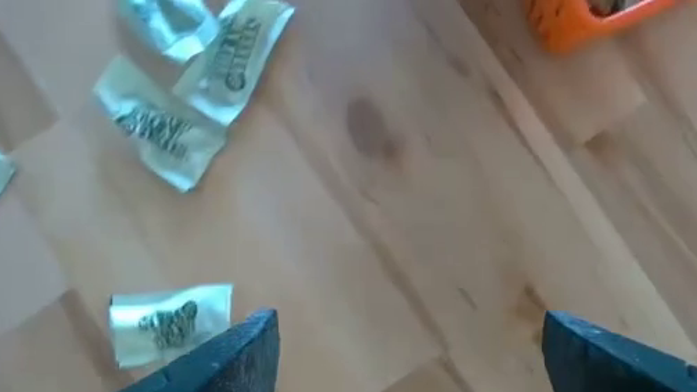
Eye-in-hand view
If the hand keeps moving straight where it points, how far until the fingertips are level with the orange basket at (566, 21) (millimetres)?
84 mm
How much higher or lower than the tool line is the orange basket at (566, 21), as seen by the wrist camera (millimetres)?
up by 77 mm
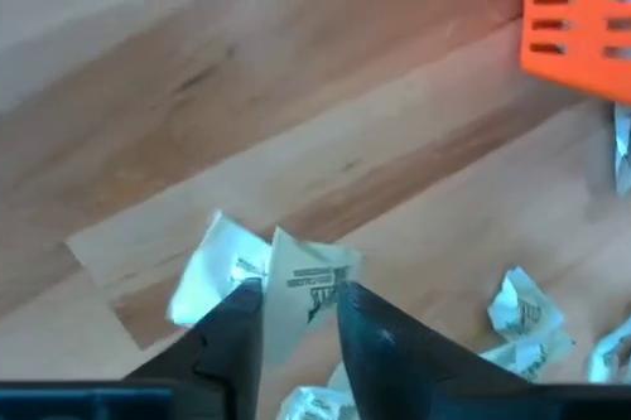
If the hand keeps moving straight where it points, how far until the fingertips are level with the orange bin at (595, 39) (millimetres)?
29 mm
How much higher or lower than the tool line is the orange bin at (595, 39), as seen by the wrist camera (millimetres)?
up by 67 mm
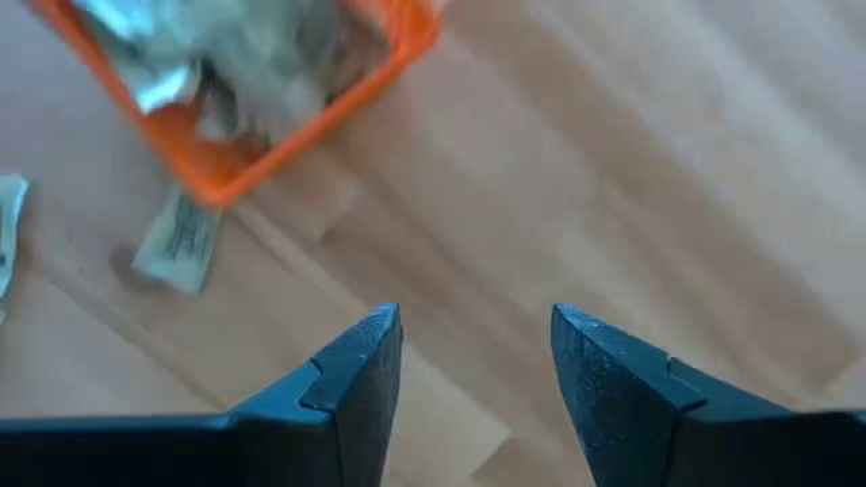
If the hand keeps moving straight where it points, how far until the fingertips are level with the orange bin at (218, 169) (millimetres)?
83 mm
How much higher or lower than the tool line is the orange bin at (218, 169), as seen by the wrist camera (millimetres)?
up by 22 mm
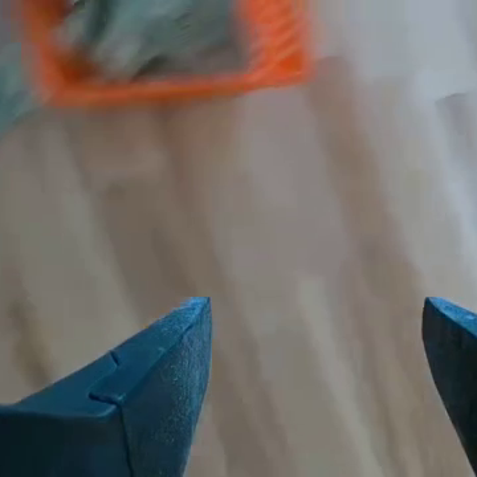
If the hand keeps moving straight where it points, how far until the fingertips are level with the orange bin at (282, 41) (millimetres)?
128 mm
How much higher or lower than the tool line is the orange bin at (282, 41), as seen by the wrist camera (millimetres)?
up by 72 mm
